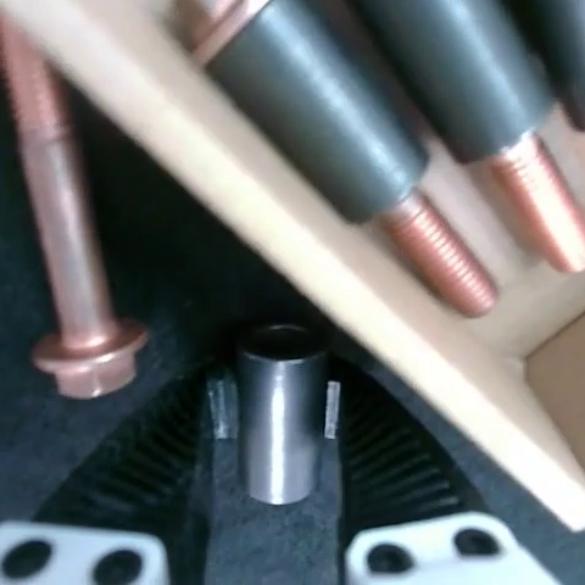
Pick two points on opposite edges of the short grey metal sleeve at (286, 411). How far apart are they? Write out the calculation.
Actual span ≈ 3.7 cm
Endpoints: (283, 324), (290, 503)
Apparent span = sqrt((290 - 283)^2 + (503 - 324)^2) = 179 px
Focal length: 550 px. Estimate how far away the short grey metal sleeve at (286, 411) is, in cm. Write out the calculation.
Distance = focal length * actual span / apparent span = 550 * 3.7 / 179 = 11.4 cm
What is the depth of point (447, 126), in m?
0.088
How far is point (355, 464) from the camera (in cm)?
9.2
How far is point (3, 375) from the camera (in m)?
0.119
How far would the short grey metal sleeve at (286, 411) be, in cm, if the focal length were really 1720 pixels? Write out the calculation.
Distance = focal length * actual span / apparent span = 1720 * 3.7 / 179 = 35.6 cm
